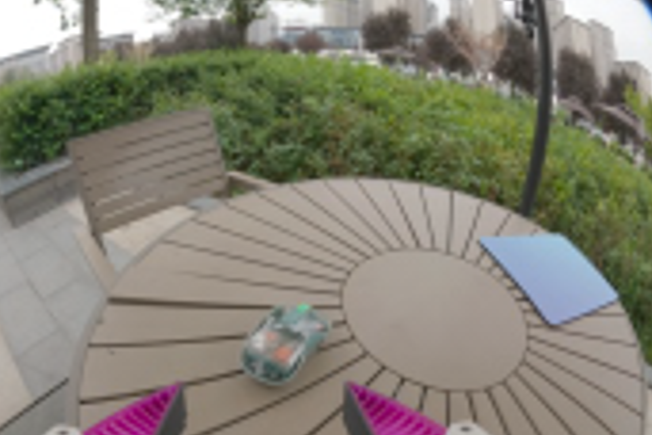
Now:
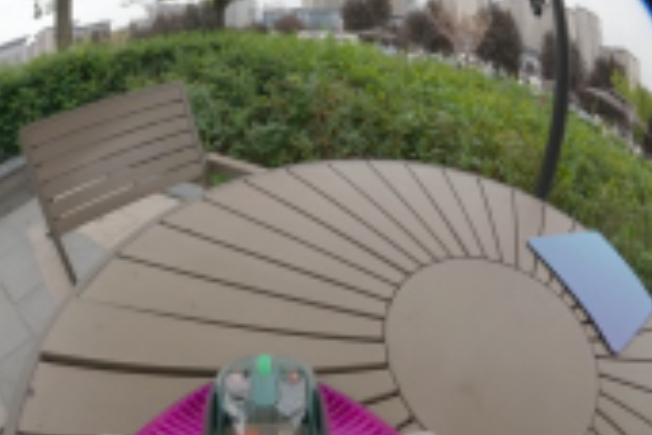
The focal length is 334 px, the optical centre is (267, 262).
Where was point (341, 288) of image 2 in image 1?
[318, 264]
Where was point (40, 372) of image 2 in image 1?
[108, 312]
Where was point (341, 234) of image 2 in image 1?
[324, 231]
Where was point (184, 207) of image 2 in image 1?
[208, 212]
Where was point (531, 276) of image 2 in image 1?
[475, 265]
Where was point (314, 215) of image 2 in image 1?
[306, 218]
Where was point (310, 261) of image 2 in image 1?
[299, 247]
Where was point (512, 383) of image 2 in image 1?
[436, 328]
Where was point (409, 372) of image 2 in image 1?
[356, 312]
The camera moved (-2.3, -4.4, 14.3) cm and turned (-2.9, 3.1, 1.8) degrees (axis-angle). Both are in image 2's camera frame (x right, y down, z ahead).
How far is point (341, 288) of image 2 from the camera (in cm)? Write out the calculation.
Match in image 1: (318, 264)
Lens distortion: small
Corrected for the turn = (318, 264) rotated by (2.9, -3.1, -1.8) degrees = (299, 246)
Disparity in x = 299 - 341 = -42 px
Pixels from centre = 299 - 267 = 32 px
Depth = (focal length * move right - pixels from centre * move ahead) / disparity = (334 * (-2.3) - 32 * 14.3) / (-42) = (-768.2 - 457.6) / (-42) = -1225.8 / (-42) = 29.2 cm
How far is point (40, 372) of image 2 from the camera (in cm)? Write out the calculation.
Match in image 1: (108, 312)
Lens distortion: too large to triangulate
Estimated depth: about 20.8 cm
